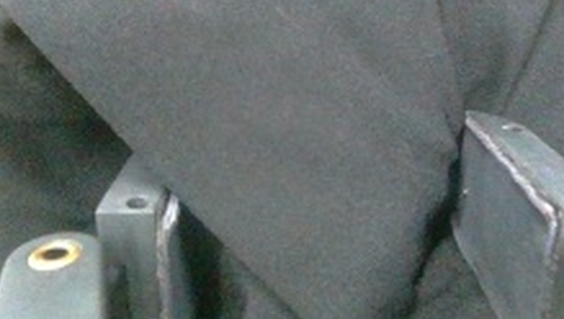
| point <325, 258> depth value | 87 mm. |
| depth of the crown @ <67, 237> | Not in view. |
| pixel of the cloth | <315, 6> |
